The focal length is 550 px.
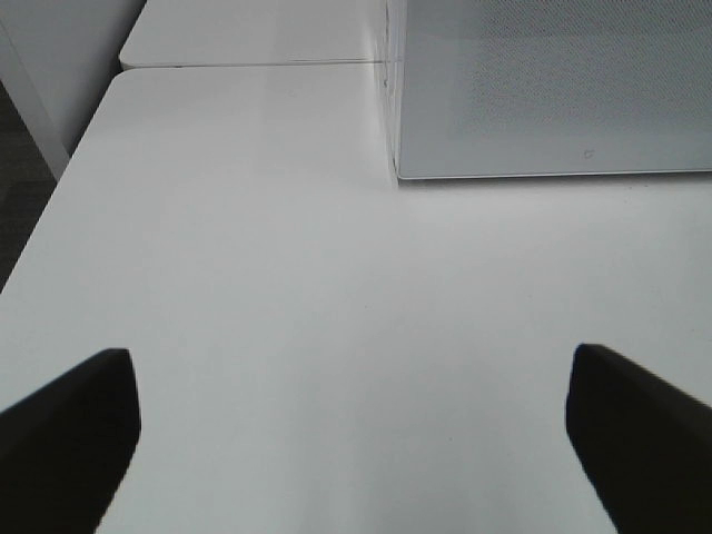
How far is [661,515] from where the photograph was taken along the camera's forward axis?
90 mm

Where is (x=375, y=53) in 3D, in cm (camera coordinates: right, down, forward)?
(2.4, -21.3, 62.0)

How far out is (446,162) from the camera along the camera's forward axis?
433 mm

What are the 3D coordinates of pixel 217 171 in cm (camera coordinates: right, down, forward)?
(-12.4, -6.4, 49.9)

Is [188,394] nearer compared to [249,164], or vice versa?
[188,394]

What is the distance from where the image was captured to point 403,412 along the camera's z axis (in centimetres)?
33.7

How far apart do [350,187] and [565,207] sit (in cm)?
17.7

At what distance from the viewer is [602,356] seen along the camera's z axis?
110mm

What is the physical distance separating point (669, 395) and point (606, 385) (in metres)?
0.012

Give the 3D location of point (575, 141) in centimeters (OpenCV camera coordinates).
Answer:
(17.1, -7.8, 42.6)

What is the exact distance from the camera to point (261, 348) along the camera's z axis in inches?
14.64

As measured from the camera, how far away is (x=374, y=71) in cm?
59.8

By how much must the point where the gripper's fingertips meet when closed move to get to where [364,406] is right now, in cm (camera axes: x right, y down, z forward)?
(0.7, 7.0, 22.0)

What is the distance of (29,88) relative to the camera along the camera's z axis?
533 millimetres

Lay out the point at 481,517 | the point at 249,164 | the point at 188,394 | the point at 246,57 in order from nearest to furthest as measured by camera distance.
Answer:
the point at 481,517 → the point at 188,394 → the point at 249,164 → the point at 246,57

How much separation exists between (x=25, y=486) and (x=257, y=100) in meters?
0.526

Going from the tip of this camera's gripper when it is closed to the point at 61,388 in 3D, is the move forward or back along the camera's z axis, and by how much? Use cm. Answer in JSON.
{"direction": "back", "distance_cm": 2.4}

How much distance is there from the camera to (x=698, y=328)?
363 millimetres

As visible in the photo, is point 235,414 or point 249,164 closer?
point 235,414

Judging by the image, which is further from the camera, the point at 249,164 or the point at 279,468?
the point at 249,164

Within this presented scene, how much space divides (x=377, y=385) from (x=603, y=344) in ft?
0.488

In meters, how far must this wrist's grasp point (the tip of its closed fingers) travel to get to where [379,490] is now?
0.214

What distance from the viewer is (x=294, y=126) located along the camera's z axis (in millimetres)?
539

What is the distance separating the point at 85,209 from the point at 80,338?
137mm

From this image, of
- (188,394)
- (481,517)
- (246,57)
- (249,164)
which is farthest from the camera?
(246,57)

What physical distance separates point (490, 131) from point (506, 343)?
0.521 feet

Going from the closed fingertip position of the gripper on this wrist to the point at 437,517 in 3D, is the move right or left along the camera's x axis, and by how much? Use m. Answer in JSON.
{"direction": "right", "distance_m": 0.045}
